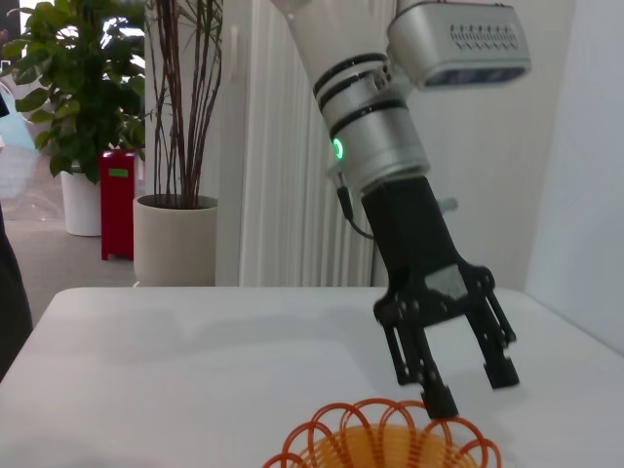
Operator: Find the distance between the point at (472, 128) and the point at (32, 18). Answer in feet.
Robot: approx. 9.9 ft
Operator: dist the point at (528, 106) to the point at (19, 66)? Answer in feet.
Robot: approx. 9.9 ft
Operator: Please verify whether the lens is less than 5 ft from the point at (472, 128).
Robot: yes
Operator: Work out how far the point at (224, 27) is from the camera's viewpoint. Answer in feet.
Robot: approx. 5.9 ft
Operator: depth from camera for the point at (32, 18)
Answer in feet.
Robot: approx. 10.9 ft
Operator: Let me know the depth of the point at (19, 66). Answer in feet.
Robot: approx. 10.5 ft
